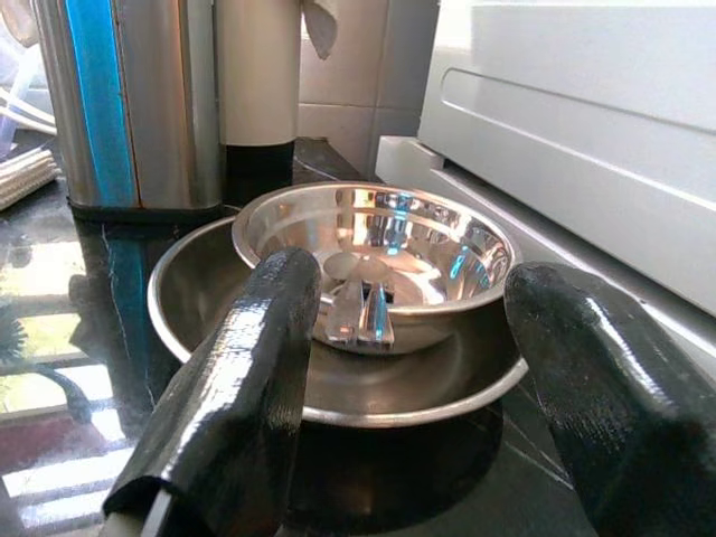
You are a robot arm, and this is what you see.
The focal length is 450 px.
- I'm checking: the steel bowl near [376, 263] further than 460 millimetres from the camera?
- No.
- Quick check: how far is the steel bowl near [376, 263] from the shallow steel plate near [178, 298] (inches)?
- 4.4 inches.
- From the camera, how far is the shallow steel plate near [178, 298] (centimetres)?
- 20.5 centimetres.
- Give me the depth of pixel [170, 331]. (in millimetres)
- 162 millimetres.
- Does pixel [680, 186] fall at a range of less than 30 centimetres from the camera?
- Yes.
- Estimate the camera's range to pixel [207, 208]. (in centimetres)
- 34.4 centimetres.
